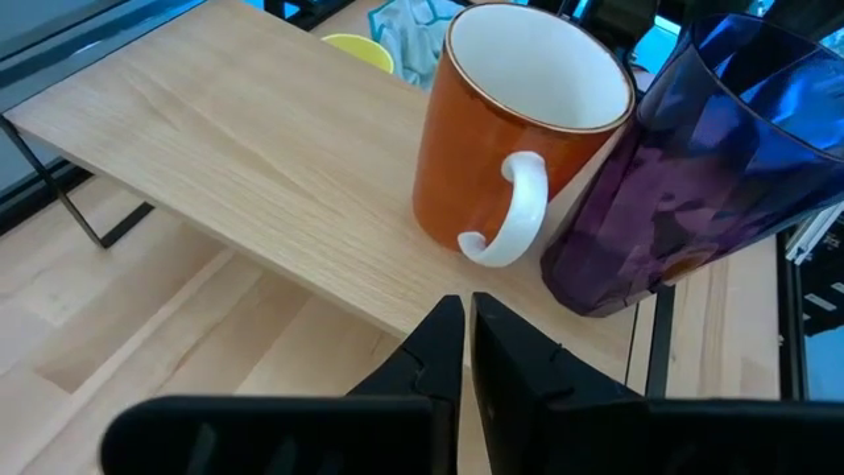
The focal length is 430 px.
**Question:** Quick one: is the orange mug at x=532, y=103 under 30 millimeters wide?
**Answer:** no

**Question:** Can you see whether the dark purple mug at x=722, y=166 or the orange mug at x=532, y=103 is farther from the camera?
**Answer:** The orange mug, I'd say.

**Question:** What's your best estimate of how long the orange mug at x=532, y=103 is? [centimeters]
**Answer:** I'd say 13.8 centimeters.

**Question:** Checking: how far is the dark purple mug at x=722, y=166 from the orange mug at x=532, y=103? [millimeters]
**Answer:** Approximately 99 millimeters.

